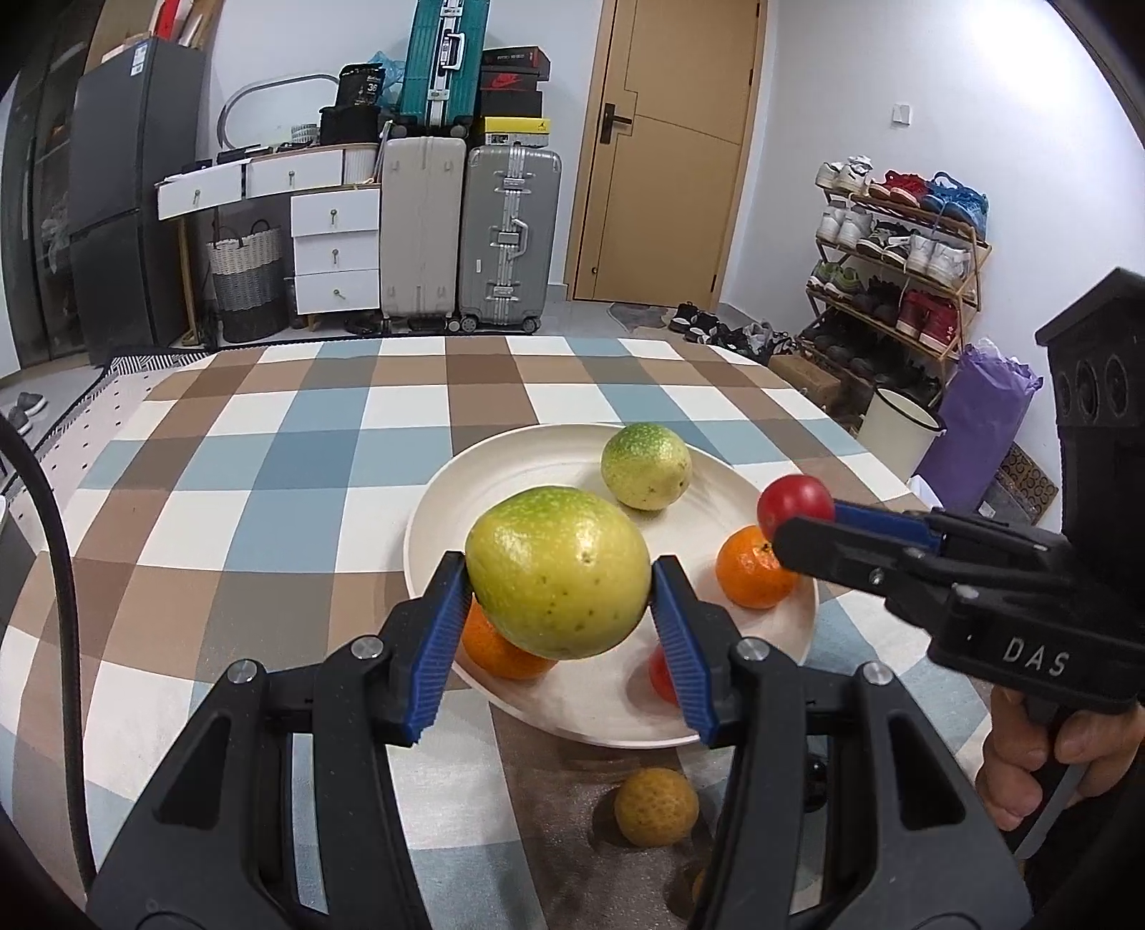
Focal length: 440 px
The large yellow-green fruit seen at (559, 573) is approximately 5 cm in width.
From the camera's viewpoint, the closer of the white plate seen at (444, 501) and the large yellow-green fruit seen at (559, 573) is the large yellow-green fruit.
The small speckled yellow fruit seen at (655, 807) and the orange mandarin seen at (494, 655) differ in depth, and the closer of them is the small speckled yellow fruit.
